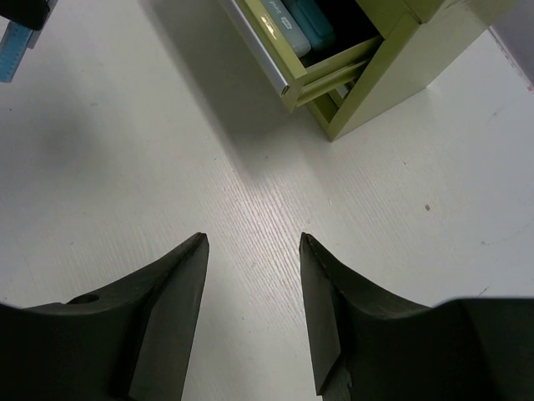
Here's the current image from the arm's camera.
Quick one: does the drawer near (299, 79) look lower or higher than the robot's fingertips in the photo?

Higher

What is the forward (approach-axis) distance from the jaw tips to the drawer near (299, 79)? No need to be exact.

~12 cm

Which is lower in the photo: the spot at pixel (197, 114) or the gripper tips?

The gripper tips

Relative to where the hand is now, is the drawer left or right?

Right

